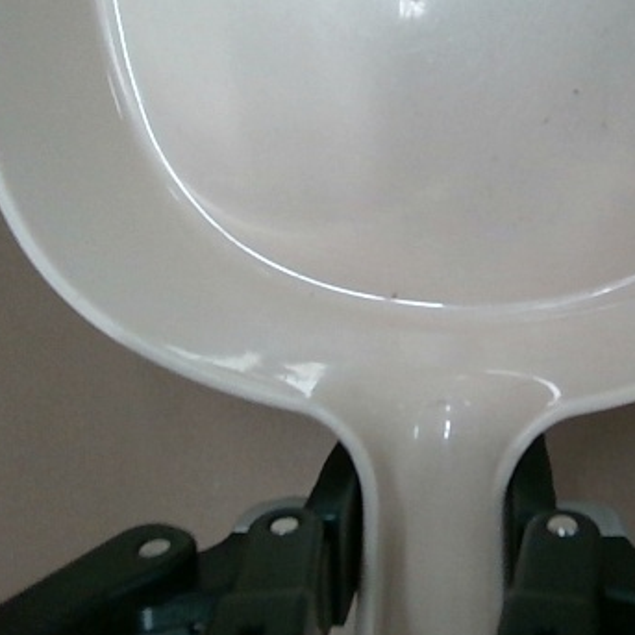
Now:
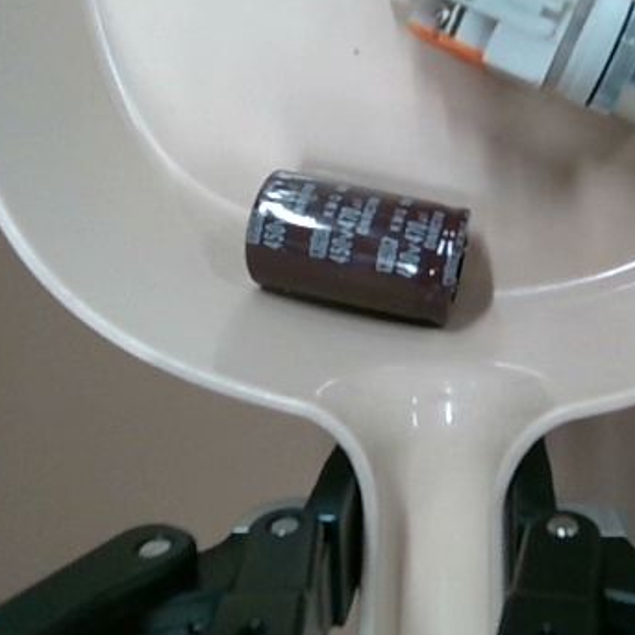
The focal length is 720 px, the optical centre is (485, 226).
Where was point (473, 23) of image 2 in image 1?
moved
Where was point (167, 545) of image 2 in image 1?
on the gripper
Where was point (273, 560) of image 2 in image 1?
on the gripper
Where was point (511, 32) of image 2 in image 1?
moved
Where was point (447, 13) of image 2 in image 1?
moved
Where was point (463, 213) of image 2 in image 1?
moved
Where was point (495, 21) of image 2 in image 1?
moved
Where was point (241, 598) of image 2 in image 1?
on the gripper
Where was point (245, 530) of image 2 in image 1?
on the gripper
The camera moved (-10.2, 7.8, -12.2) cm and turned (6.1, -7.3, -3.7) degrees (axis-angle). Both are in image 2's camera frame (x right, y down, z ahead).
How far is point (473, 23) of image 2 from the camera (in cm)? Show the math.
Same point in image 1: it moved, so can't triangulate
Depth ≈ 19.4 cm
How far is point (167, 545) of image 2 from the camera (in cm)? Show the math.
Same point in image 1: it moves with the camera, so can't triangulate
Depth ≈ 11.0 cm
